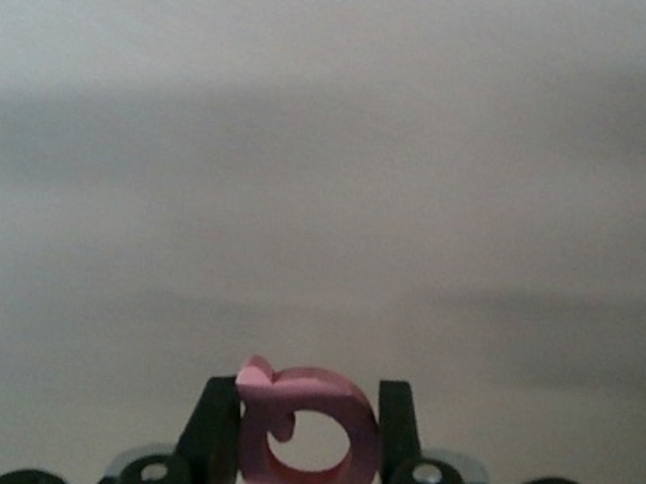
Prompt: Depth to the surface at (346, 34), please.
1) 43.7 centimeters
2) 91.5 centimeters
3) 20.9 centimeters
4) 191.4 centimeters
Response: 3

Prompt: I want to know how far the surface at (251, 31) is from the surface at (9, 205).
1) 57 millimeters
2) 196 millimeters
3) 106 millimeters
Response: 3

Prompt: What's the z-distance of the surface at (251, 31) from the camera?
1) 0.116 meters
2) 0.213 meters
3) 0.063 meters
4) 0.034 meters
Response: 2

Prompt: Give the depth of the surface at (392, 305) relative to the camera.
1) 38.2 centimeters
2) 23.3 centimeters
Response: 2

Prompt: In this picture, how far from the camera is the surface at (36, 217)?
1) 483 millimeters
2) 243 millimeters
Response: 2

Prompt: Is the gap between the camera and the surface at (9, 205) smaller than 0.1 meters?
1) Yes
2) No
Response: 2

